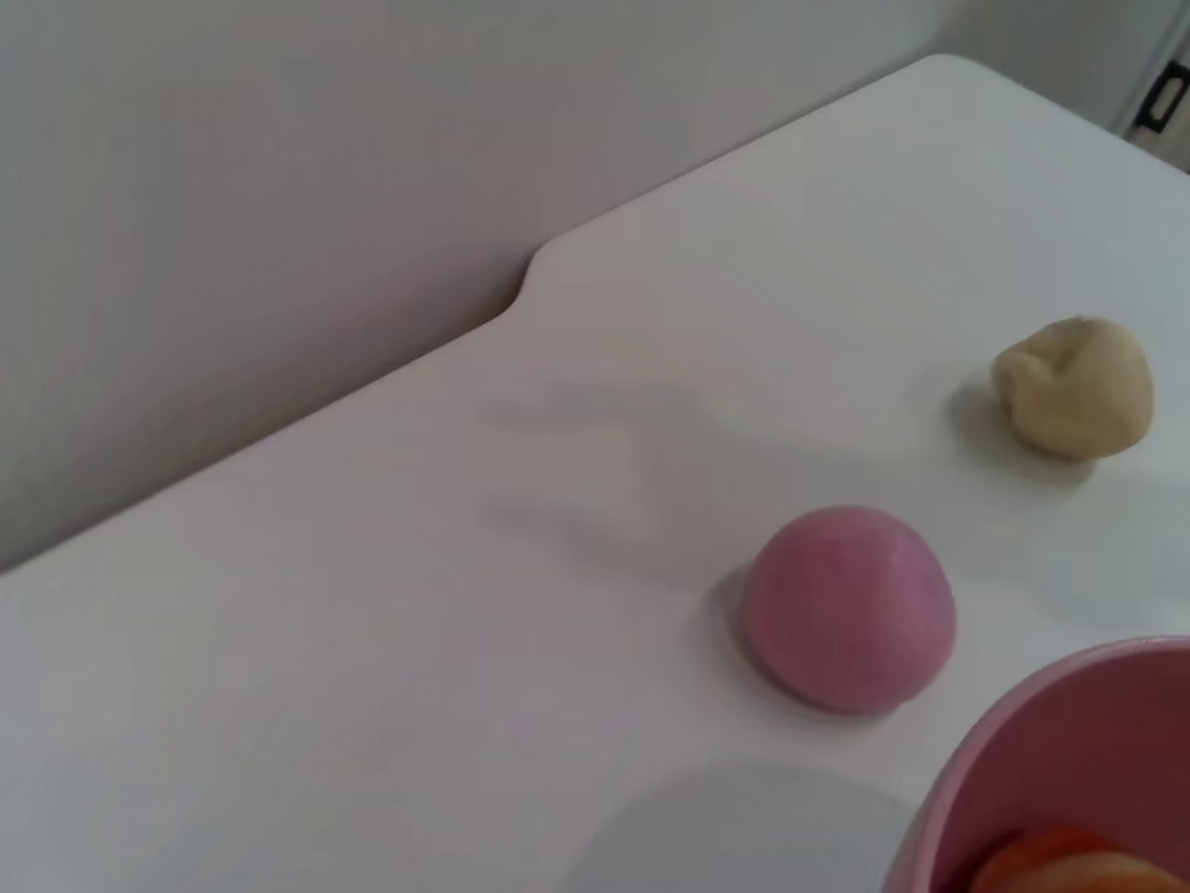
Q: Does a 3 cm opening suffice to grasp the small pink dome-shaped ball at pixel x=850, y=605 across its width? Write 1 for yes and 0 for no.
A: 0
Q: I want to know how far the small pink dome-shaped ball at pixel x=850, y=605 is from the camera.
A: Looks like 33.1 cm.
